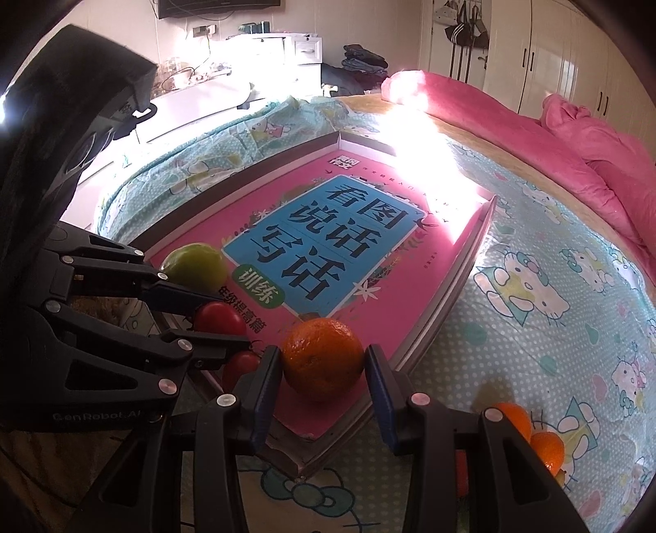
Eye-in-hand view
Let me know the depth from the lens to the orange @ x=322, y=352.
The camera is separated from the orange @ x=322, y=352 by 4.2 inches.

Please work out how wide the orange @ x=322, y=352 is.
Width-wise, the orange @ x=322, y=352 comes in at 1.5 inches.

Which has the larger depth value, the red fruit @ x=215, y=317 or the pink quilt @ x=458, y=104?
Seen from the camera, of the red fruit @ x=215, y=317 and the pink quilt @ x=458, y=104 the further one is the pink quilt.

